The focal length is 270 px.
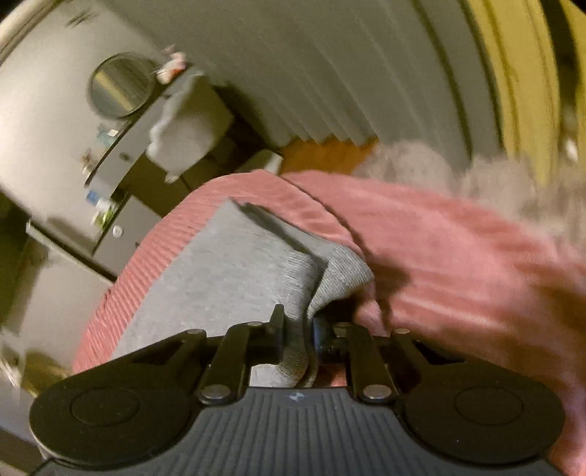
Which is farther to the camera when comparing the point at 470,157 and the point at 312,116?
the point at 312,116

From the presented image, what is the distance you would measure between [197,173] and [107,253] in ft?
2.31

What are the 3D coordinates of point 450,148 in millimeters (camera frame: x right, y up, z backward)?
(484, 305, -717)

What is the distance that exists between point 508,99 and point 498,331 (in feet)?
2.36

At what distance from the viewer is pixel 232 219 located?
26.9 cm

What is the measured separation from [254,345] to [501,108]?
0.83 meters

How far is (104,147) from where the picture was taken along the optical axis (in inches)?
51.15

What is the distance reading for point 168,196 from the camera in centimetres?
139.1

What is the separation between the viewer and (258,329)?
0.314ft

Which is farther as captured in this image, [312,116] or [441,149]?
[312,116]

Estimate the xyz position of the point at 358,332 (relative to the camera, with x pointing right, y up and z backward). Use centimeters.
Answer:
(2.2, -3.0, -9.0)

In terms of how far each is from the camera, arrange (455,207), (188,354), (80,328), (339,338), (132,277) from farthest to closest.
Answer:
(80,328), (132,277), (455,207), (339,338), (188,354)

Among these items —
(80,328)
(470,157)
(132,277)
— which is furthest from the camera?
(80,328)

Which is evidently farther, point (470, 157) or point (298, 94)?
point (298, 94)

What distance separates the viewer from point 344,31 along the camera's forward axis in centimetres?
61.6

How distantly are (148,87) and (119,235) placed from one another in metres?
0.97

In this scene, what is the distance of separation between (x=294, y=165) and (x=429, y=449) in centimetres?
143.2

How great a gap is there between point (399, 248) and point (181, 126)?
3.873 ft

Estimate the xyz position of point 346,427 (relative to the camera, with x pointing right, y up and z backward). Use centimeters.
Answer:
(1.0, -3.6, -4.5)

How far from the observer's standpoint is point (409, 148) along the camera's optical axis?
902 mm

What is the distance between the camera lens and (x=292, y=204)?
0.29 metres

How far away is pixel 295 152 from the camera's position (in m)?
1.45

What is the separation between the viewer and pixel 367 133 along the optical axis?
104.6cm
